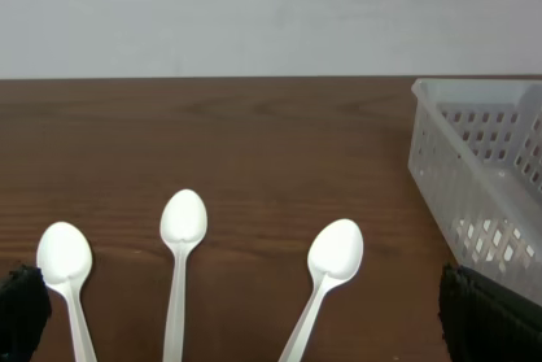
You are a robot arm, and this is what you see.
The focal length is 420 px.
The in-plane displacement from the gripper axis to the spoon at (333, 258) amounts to 7.1 centimeters right and 14.2 centimeters down.
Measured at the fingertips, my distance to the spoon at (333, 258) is 23.3 centimeters.
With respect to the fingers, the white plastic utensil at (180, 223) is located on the left.
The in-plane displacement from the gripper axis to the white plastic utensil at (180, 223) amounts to 4.6 centimeters left and 13.6 centimeters down.
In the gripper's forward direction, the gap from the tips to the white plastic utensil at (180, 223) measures 20.4 centimeters.
